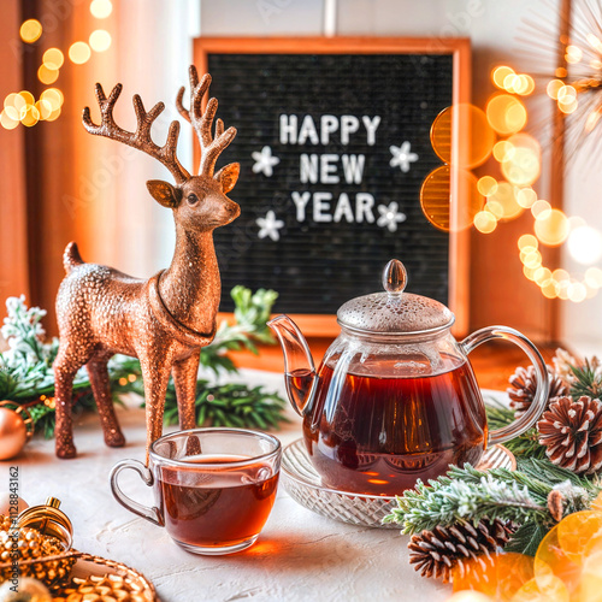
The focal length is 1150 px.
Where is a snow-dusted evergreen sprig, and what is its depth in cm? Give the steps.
Location: (488, 497)
Opposite edges: (384, 519), (598, 488)
Apparent size = √((598 - 384)² + (519 - 488)²) = 216 px
Actual size ≈ 13.2 cm
Distance from the camera = focal length · actual size / apparent size = 1150 · 13.2 / 216 = 70.3 cm
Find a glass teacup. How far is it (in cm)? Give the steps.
Location: (208, 487)
Opposite edges: (114, 495), (277, 480)
Apparent size = √((277 - 114)² + (495 - 480)²) = 164 px
Actual size ≈ 10.5 cm
Distance from the camera = focal length · actual size / apparent size = 1150 · 10.5 / 164 = 73.6 cm
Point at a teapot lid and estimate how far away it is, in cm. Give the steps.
Location: (394, 308)
Opposite edges: (340, 307), (449, 310)
Apparent size = √((449 - 340)² + (310 - 307)²) = 109 px
Actual size ≈ 7.6 cm
Distance from the camera = focal length · actual size / apparent size = 1150 · 7.6 / 109 = 80.2 cm
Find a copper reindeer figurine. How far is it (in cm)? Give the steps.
Location: (152, 301)
Opposite edges: (108, 442), (202, 77)
Apparent size = √((202 - 108)² + (442 - 77)²) = 377 px
Actual size ≈ 28.3 cm
Distance from the camera = focal length · actual size / apparent size = 1150 · 28.3 / 377 = 86.3 cm
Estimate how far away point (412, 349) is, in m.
0.81
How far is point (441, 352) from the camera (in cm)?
81.0
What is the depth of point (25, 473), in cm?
89.6
